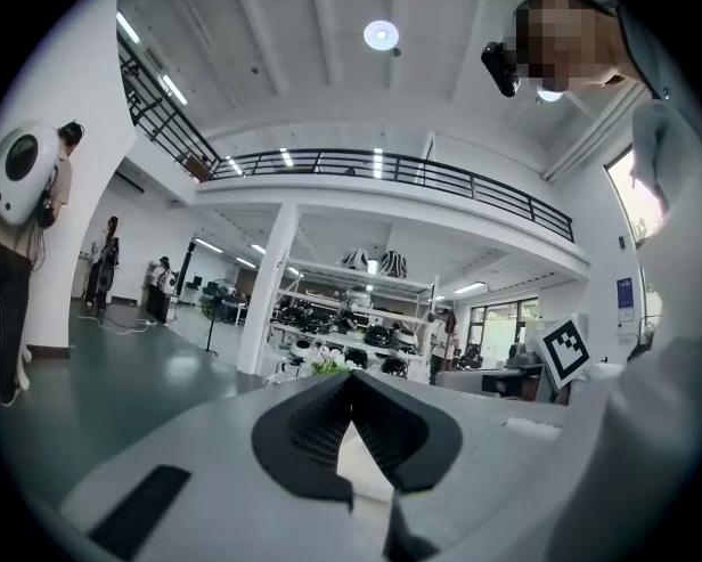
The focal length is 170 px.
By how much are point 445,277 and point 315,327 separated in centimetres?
385.0

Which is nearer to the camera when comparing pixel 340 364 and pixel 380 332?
pixel 340 364

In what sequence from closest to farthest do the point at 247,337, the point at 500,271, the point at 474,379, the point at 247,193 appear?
the point at 474,379
the point at 247,337
the point at 247,193
the point at 500,271

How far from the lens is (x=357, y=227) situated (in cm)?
309.5

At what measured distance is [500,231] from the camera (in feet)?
6.157

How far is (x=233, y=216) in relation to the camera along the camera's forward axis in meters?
3.425

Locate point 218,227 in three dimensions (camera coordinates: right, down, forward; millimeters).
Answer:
(-3661, -1485, 3968)

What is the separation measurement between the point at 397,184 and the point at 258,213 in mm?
2800

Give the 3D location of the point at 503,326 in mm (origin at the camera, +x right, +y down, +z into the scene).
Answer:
(4856, 1454, 4331)

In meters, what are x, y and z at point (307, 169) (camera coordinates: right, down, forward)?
(-0.774, -1.970, 2.681)

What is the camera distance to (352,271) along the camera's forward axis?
2049 mm

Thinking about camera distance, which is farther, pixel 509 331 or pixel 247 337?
pixel 509 331

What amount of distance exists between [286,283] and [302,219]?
4.610 m

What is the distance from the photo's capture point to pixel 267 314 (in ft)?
6.656

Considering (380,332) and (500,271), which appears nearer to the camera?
(380,332)

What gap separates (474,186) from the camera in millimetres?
2241

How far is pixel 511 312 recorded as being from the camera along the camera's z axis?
412.9 centimetres

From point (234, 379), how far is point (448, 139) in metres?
5.426

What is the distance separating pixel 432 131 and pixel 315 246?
3.893 metres

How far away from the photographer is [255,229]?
394.8 centimetres

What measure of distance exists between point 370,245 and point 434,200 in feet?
6.180

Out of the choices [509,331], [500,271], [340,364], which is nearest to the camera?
[340,364]

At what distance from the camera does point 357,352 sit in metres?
2.186
